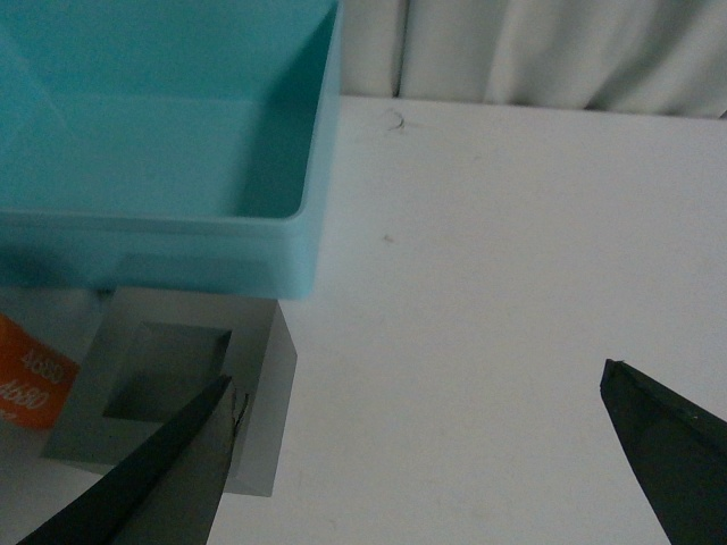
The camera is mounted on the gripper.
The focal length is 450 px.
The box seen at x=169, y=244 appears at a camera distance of 26.5 cm.
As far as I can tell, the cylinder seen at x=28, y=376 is 24.6 cm from the camera.
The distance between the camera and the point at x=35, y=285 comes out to 32.9 cm.
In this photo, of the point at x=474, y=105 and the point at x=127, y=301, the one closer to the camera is the point at x=127, y=301.
